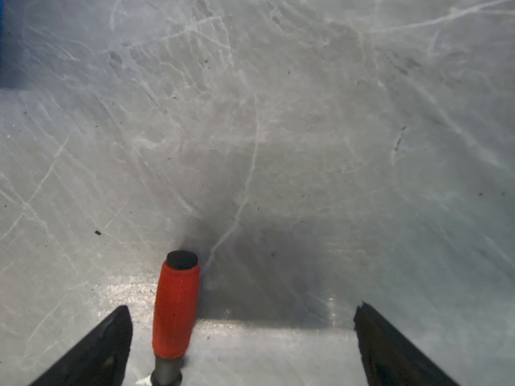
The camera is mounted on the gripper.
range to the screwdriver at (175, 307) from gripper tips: 3.2 centimetres
